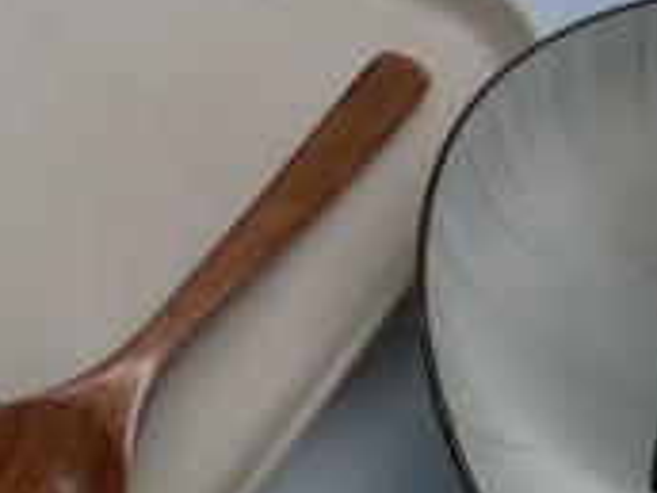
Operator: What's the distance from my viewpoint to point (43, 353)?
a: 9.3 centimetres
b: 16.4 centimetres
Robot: b
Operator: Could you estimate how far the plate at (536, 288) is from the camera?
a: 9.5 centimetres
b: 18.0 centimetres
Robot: b
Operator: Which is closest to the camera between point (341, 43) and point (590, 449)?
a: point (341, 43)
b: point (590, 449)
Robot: b
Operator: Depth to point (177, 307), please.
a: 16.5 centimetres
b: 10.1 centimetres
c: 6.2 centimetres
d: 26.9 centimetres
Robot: a
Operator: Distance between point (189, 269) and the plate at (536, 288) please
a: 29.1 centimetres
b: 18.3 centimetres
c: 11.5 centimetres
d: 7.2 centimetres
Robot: d
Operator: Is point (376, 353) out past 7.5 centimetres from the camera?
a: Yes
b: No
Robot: a
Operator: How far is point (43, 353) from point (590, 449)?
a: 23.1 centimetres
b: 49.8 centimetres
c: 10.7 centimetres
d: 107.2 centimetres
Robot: c
